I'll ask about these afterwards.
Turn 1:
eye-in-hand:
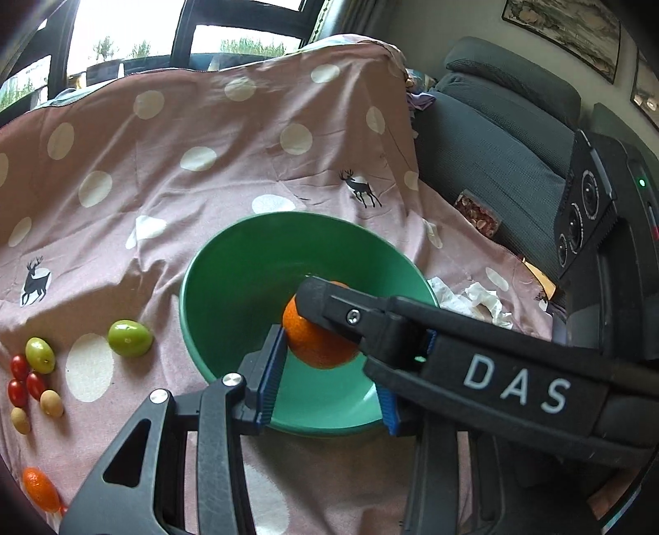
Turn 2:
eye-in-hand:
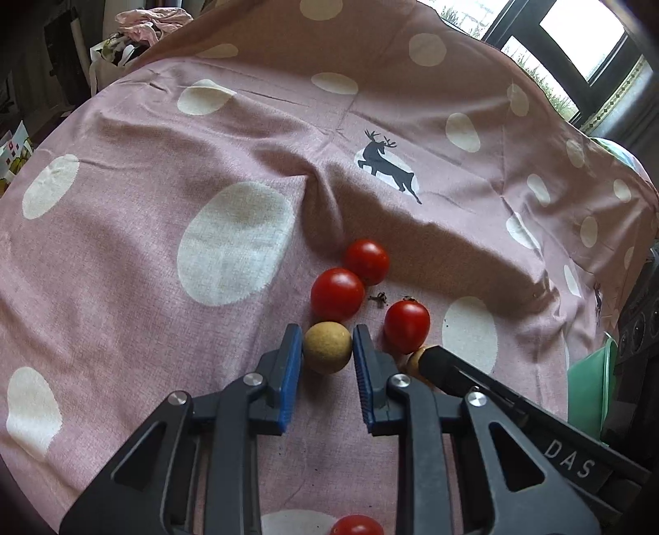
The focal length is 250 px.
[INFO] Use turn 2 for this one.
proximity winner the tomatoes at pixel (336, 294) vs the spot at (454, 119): the tomatoes at pixel (336, 294)
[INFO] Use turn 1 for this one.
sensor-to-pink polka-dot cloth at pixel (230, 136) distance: 40.6 cm
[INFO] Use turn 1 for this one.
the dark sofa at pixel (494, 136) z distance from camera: 54.2 cm
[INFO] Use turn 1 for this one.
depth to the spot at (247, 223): 21.3 cm
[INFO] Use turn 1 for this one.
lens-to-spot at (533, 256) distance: 46.5 cm
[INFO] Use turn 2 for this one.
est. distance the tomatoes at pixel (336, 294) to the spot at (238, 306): 4.9 cm
